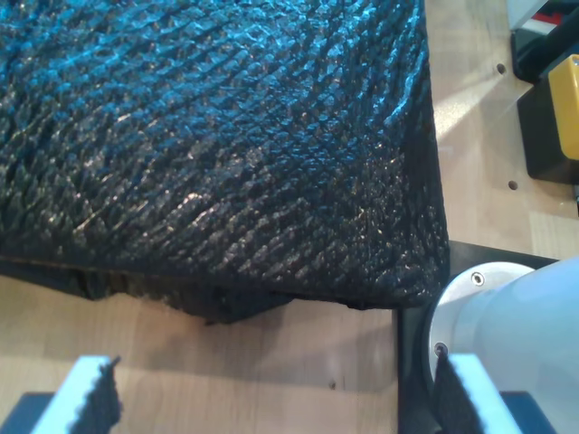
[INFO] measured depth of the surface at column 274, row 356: 31 cm
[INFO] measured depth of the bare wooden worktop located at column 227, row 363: 30 cm
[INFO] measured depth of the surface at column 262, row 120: 25 cm
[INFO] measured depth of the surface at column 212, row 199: 23 cm
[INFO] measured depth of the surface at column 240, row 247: 23 cm
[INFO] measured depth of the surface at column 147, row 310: 30 cm
